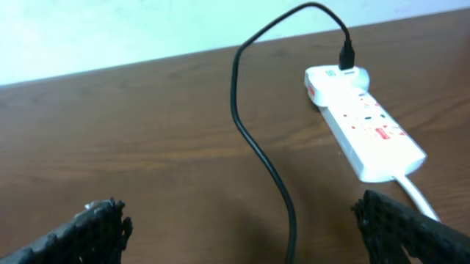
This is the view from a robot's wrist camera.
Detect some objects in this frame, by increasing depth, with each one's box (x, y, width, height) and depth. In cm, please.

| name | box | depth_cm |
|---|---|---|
| white power strip | [305, 65, 134, 156] | 23.0 |
| black USB cable | [231, 2, 124, 261] | 28.6 |

